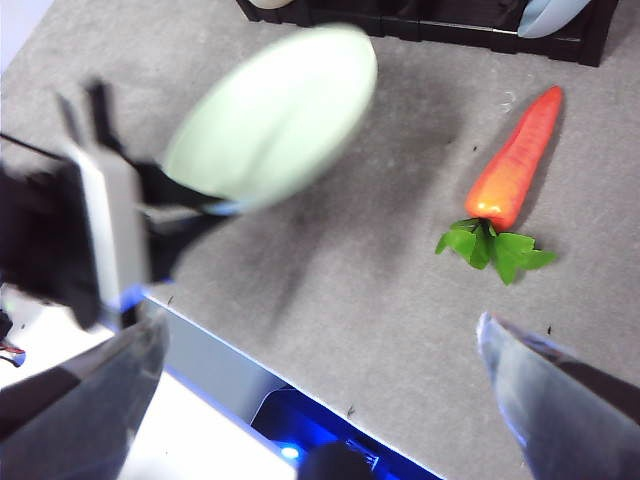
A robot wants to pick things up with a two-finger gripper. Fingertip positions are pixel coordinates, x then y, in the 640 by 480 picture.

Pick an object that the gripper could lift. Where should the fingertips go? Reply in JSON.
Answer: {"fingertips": [[481, 163], [546, 189]]}

